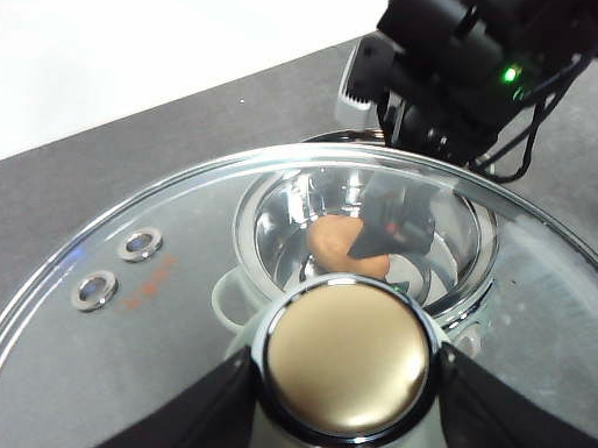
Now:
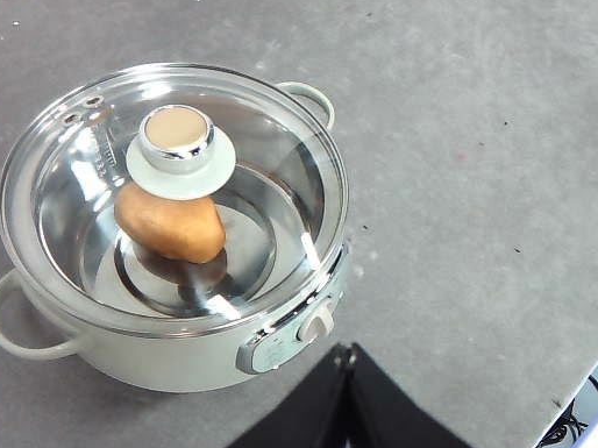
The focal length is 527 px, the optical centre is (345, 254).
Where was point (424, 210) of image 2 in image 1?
hidden
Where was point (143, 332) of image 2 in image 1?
hidden
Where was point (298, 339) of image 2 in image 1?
hidden
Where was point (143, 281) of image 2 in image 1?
hidden
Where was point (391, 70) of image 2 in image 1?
[551, 143]
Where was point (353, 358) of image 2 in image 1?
on the gripper
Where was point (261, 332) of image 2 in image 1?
hidden
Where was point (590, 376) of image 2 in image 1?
out of view
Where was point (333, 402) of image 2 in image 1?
on the gripper
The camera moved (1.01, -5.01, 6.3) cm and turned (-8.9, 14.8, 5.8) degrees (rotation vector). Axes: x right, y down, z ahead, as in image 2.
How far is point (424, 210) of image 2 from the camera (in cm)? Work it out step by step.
Same point in image 1: hidden, so can't triangulate
Depth by eye ≈ 57.6 cm
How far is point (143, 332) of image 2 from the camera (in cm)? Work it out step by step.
Same point in image 1: hidden, so can't triangulate
Depth by eye ≈ 33.1 cm
